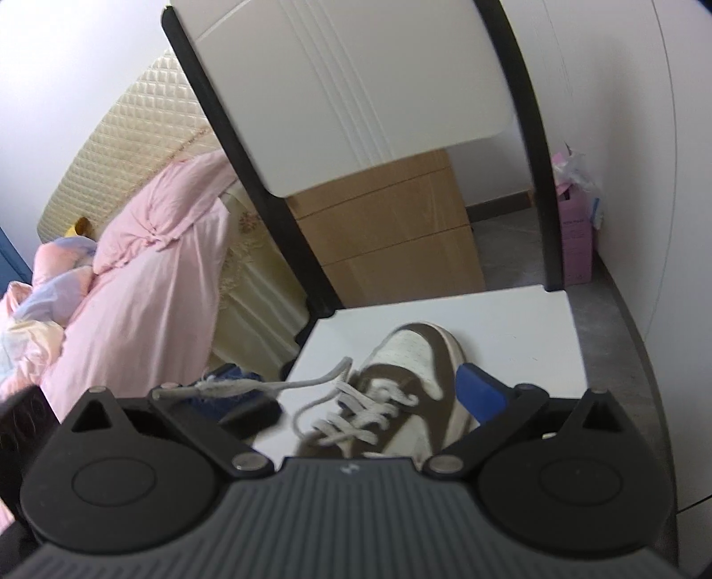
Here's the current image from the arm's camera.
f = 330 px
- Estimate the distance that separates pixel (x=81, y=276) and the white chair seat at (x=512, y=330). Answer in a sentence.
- They're about 1193 millimetres apart.
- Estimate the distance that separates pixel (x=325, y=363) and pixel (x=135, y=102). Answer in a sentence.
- They're about 1140 millimetres apart.
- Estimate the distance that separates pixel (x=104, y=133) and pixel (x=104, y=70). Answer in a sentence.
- They're about 282 millimetres apart.
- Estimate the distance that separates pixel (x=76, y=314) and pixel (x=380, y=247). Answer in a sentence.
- They're about 864 millimetres apart.
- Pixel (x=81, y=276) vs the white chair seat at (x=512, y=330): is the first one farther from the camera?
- Yes
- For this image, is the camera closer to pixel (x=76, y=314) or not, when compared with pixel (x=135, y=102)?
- Yes
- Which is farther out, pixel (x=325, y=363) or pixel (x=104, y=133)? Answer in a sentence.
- The farther one is pixel (x=104, y=133).
